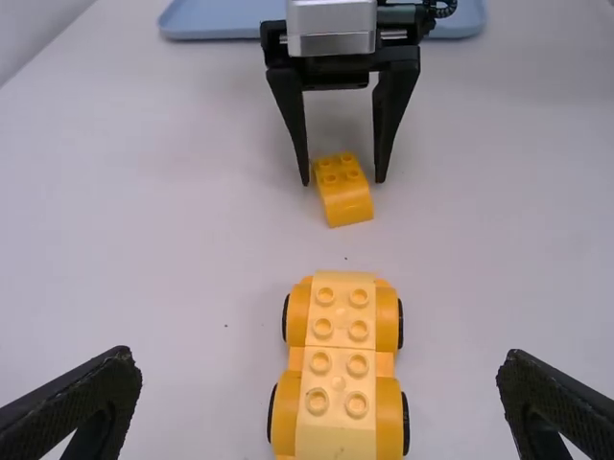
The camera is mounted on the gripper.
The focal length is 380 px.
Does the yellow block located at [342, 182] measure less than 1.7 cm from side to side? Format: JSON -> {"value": false}
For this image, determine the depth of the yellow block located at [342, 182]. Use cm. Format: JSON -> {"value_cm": 25.4}
